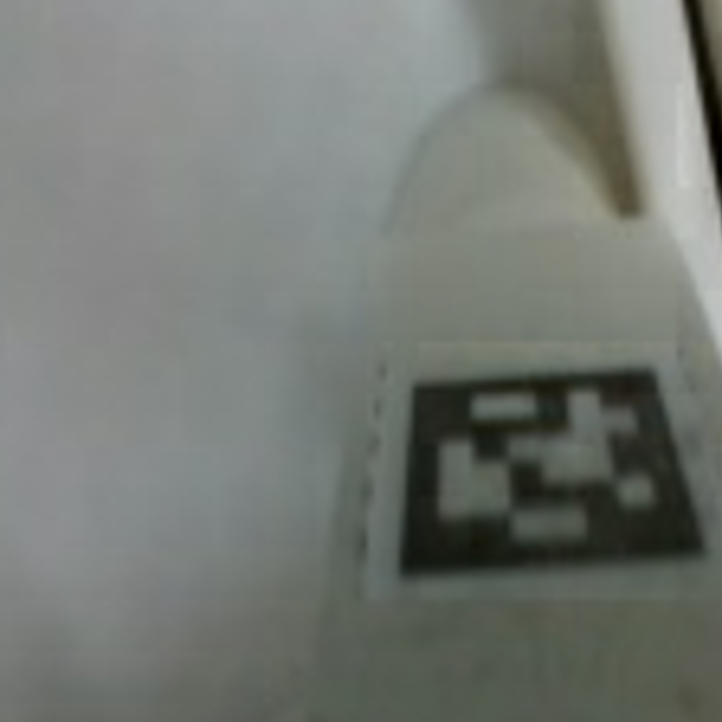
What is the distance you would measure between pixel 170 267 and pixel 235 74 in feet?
0.058

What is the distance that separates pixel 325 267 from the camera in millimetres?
139

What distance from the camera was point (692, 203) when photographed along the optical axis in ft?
0.356

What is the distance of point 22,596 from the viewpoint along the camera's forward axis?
151 millimetres

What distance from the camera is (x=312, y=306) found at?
0.461 ft

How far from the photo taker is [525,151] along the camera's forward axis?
0.393ft

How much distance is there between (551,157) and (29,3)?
0.066m

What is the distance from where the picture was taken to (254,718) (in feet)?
0.503

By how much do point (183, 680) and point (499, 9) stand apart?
0.071 m

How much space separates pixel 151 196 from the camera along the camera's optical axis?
0.454 feet

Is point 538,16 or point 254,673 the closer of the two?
point 538,16

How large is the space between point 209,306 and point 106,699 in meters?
0.038

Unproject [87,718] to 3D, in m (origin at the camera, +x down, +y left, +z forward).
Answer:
(0.030, 0.040, 0.155)

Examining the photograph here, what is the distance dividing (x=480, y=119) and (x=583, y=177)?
0.050 ft

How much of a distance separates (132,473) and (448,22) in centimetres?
5.6

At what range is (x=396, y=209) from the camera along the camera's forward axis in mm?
133

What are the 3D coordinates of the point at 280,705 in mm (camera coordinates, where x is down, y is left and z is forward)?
(29, 12, 153)

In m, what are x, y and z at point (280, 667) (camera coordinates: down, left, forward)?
(0.025, 0.012, 0.152)

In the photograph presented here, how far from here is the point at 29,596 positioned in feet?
0.497
